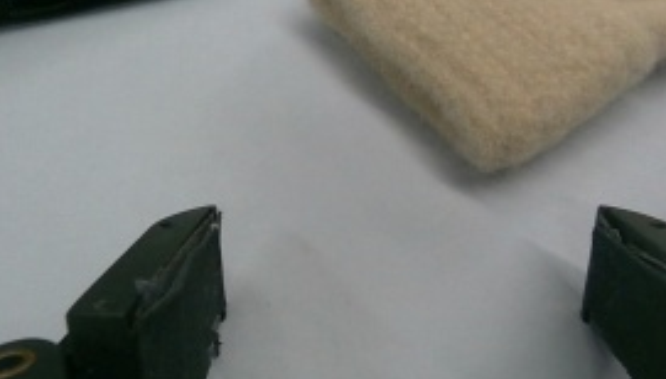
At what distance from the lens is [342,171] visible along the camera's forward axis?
12.4cm

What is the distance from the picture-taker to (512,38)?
0.389 ft

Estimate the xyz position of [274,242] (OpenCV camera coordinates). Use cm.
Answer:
(-1.3, 1.2, 11.6)

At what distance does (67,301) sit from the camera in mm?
111

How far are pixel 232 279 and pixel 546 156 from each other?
7.7cm

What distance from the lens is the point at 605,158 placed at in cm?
12.3

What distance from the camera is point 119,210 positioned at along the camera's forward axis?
0.399 ft

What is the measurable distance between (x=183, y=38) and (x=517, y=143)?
9.2 centimetres

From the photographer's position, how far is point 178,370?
0.074 metres

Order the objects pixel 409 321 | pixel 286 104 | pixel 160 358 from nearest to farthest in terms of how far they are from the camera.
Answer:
pixel 160 358 < pixel 409 321 < pixel 286 104

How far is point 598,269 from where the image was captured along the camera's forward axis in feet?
0.282

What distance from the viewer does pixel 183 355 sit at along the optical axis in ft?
0.247

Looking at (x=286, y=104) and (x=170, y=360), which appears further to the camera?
(x=286, y=104)

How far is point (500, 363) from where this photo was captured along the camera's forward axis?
0.331ft

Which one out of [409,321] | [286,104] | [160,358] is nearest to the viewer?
[160,358]

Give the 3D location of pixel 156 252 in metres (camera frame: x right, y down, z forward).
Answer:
(-0.026, 0.009, 0.078)

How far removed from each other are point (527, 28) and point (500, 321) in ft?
0.214

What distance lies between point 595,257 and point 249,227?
70 mm

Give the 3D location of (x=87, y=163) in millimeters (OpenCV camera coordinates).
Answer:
(-57, -6, 128)

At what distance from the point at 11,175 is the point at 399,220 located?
0.090 m

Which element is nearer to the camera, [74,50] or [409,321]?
[409,321]

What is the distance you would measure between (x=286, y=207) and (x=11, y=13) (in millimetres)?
97

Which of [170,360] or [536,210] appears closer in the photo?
[170,360]
